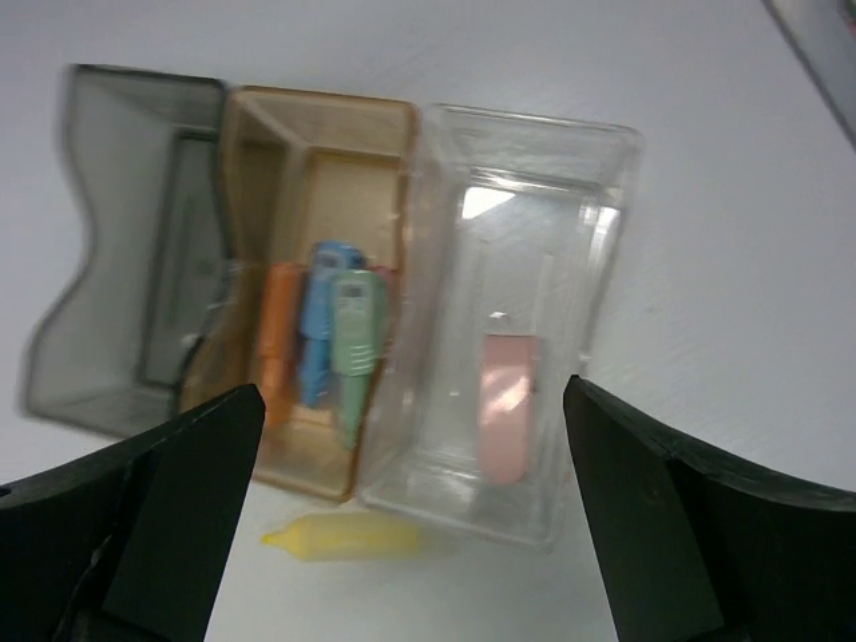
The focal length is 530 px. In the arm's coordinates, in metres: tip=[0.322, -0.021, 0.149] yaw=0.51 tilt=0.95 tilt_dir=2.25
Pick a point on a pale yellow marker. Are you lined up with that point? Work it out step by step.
Pale yellow marker: at (323, 535)
Going straight down, the gripper lands at: (476, 376)
Error right in the picture ≈ -0.079 m
Error up in the picture ≈ -0.081 m
Picture right, in the arm's axes = (cos(yaw), sin(yaw)) = (cos(0.51), sin(0.51)) = (0.873, 0.488)
Picture up, in the arm's axes = (-sin(yaw), cos(yaw)) = (-0.488, 0.873)
Move = error right * picture right + error up * picture up = -0.079 * (0.873, 0.488) + (-0.081) * (-0.488, 0.873) = (-0.029, -0.109) m
Target = tip + move = (0.322, -0.021) + (-0.029, -0.109) = (0.293, -0.130) m
Distance to move = sqrt((-0.029)^2 + (-0.109)^2) = 0.113 m
Lined up (within 0.02 m)? 0.113 >= 0.02, so no
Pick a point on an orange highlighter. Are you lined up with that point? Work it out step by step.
Orange highlighter: at (284, 286)
Going straight down, the gripper lands at: (476, 376)
Error right in the picture ≈ -0.087 m
Error up in the picture ≈ 0.044 m
Picture right, in the arm's axes = (cos(yaw), sin(yaw)) = (cos(0.51), sin(0.51)) = (0.873, 0.488)
Picture up, in the arm's axes = (-sin(yaw), cos(yaw)) = (-0.488, 0.873)
Move = error right * picture right + error up * picture up = -0.087 * (0.873, 0.488) + 0.044 * (-0.488, 0.873) = (-0.097, -0.004) m
Target = tip + move = (0.322, -0.021) + (-0.097, -0.004) = (0.225, -0.025) m
Distance to move = sqrt((-0.097)^2 + (-0.004)^2) = 0.097 m
Lined up (within 0.02 m)? 0.097 >= 0.02, so no
